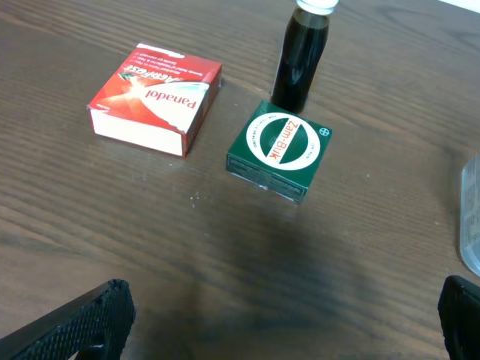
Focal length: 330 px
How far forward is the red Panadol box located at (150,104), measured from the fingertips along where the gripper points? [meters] About 0.163 meters.
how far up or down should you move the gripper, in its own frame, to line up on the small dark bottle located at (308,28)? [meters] 0.068 meters up.
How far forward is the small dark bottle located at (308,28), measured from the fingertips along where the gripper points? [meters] About 0.187 meters.
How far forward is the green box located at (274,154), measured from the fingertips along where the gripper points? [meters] About 0.148 meters.
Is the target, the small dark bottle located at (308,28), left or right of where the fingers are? Right.
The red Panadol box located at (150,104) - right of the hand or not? No.
